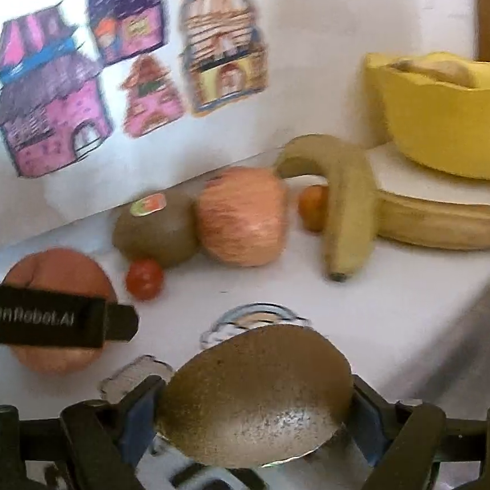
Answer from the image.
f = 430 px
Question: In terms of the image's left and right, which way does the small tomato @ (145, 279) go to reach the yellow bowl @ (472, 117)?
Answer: Right

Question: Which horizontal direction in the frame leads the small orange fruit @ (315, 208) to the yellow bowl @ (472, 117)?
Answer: Right

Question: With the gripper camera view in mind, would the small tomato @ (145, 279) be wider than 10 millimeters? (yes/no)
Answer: Yes

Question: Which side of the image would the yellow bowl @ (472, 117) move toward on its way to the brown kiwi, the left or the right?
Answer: Left

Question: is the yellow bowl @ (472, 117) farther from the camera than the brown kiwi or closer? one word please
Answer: Farther

